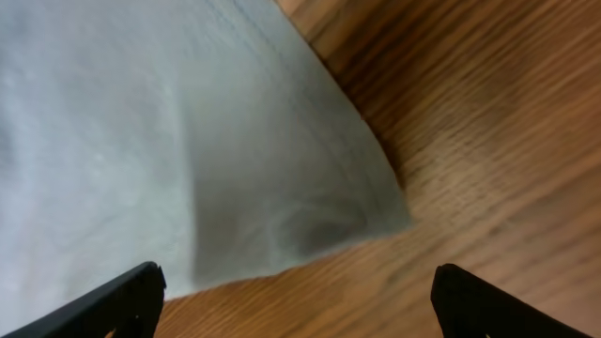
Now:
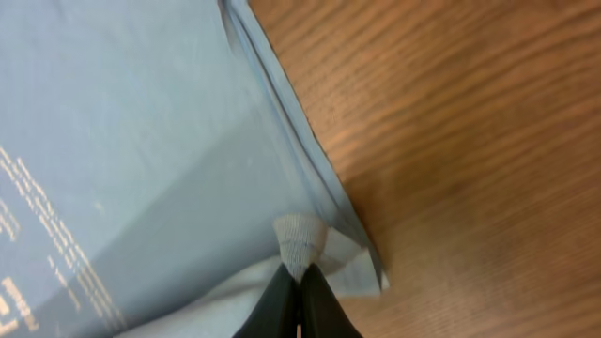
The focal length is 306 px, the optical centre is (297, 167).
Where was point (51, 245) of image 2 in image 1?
out of view
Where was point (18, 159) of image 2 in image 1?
out of view
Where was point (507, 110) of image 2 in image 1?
out of view
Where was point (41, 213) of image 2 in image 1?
out of view
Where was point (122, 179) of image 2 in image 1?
out of view
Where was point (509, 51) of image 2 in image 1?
out of view
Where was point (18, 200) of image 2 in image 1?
out of view
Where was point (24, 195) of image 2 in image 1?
out of view
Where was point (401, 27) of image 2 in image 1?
out of view
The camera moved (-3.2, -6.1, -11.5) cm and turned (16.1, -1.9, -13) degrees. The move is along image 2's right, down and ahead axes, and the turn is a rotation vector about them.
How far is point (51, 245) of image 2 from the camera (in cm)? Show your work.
Match in image 1: out of view, so can't triangulate
Depth: about 27.7 cm
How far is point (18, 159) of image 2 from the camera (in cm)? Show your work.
Match in image 1: out of view, so can't triangulate
Depth: about 27.1 cm
